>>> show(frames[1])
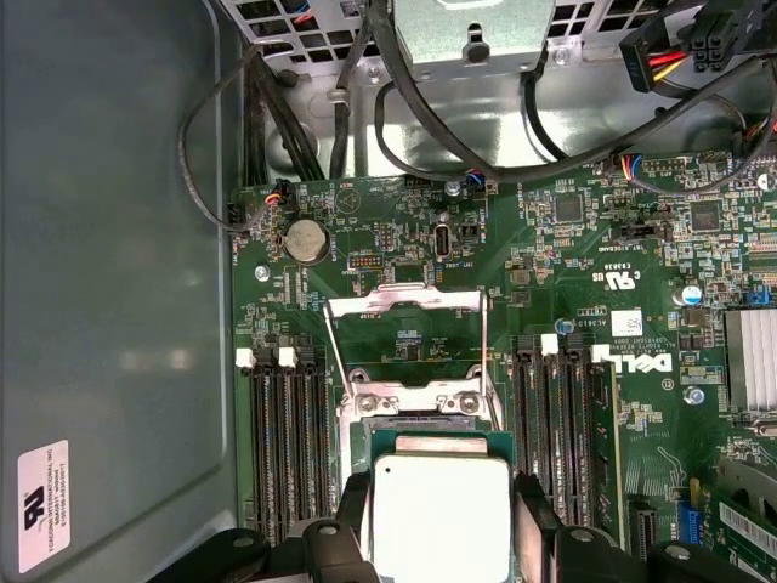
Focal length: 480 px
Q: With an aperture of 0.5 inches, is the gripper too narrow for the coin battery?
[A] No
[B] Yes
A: B
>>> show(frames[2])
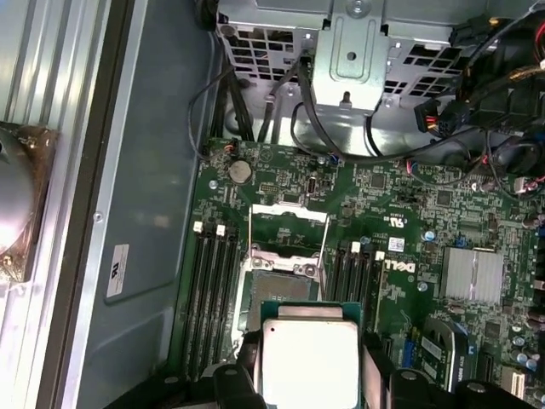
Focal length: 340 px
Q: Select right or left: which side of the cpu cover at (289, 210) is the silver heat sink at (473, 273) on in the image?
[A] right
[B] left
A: A
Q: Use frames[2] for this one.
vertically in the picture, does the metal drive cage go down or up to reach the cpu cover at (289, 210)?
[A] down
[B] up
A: A
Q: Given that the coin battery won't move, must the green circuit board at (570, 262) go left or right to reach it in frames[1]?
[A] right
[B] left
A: B
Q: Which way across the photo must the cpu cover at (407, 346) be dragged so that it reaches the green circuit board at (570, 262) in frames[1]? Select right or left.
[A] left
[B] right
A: B
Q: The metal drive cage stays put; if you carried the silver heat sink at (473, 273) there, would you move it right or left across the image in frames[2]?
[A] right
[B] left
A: B
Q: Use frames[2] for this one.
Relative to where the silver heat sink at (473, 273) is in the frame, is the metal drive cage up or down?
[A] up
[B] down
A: A
